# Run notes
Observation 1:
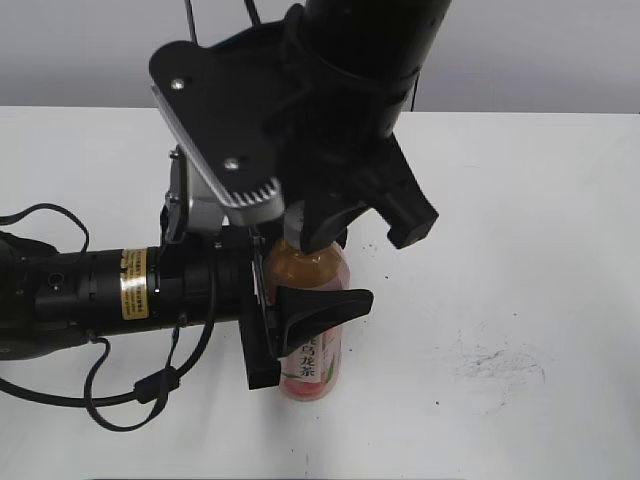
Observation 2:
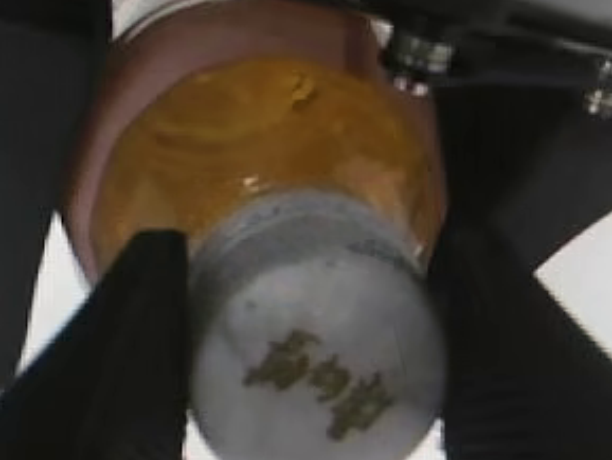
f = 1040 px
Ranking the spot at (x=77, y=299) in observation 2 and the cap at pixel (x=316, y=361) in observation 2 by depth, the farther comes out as the spot at (x=77, y=299) in observation 2.
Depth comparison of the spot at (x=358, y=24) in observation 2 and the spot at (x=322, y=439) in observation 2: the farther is the spot at (x=358, y=24) in observation 2.
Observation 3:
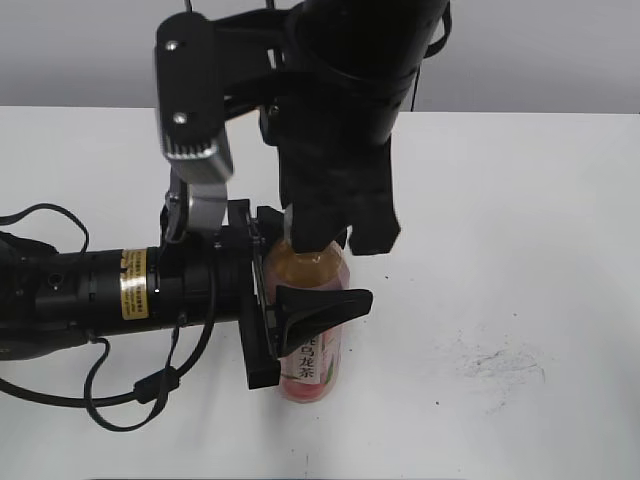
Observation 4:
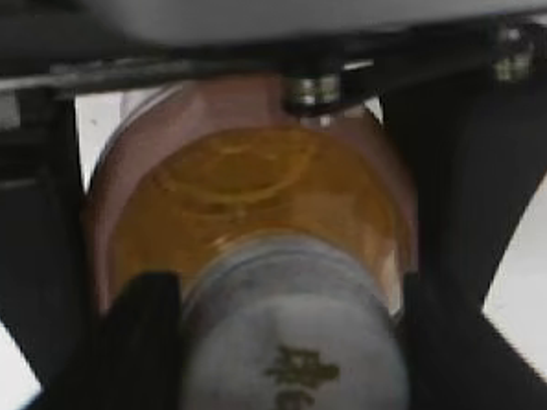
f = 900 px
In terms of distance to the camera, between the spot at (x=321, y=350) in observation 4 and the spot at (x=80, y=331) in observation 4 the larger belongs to the spot at (x=80, y=331) in observation 4.
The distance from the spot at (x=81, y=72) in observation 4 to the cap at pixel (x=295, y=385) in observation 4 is 59mm.
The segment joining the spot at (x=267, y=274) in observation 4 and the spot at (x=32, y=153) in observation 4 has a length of 47mm.
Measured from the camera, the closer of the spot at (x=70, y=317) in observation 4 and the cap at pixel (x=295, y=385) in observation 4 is the cap at pixel (x=295, y=385) in observation 4.
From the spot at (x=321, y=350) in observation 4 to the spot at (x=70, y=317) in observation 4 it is 59mm.
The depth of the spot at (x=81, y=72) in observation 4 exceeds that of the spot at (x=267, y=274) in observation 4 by 25mm.
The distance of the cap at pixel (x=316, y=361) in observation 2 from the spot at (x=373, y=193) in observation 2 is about 38mm.
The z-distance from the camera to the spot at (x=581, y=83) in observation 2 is 154mm.
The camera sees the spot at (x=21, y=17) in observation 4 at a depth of 120mm.
